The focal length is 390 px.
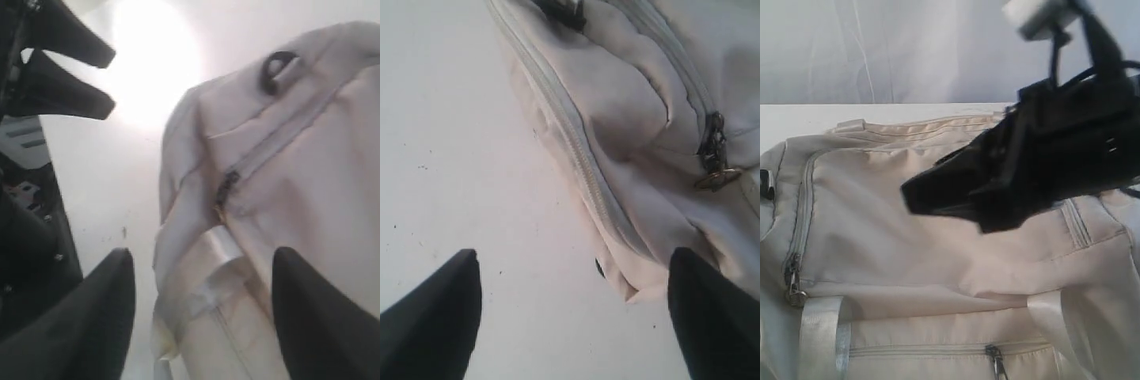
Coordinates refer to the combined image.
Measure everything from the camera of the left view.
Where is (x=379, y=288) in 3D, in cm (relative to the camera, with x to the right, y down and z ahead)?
(13.7, 7.1, 28.4)

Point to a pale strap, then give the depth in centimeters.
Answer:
[211,289], 30.8 centimeters

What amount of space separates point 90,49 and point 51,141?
0.390 metres

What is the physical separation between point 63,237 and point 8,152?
2.886ft

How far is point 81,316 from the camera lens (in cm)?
8.0

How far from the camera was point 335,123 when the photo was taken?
12.58 inches

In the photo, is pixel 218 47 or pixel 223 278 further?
pixel 218 47

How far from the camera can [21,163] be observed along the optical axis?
1.326m

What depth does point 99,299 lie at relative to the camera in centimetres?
8.7

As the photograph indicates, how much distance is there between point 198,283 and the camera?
1.005ft

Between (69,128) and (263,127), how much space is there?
459 millimetres

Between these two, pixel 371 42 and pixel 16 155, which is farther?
pixel 16 155

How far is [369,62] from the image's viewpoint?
328 mm

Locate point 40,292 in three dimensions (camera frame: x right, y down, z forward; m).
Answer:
(-0.178, 0.122, 0.479)

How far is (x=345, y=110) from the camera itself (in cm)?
32.0

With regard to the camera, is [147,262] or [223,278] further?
[147,262]

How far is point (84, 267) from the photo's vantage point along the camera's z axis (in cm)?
50.1

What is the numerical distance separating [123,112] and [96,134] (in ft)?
0.190
